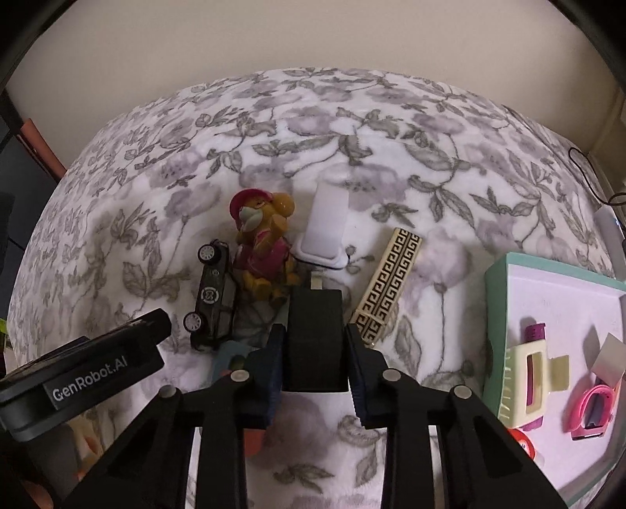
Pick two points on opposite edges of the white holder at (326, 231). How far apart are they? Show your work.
Actual size ≈ 4.7 cm
Opposite edges: (316, 265), (342, 187)
Size in pixels = √((342 - 316)² + (265 - 187)²) = 82 px
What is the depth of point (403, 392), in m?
0.069
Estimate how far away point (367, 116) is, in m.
0.226
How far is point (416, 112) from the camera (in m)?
0.226
